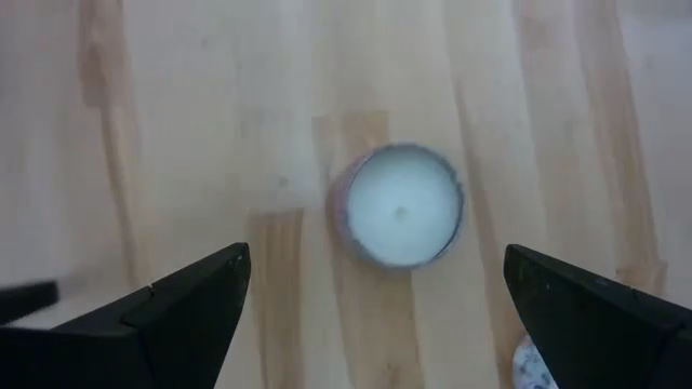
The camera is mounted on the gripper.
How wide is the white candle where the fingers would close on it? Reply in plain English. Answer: About 5.6 cm across.
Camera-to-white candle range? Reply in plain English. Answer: The white candle sits about 15.9 cm away.
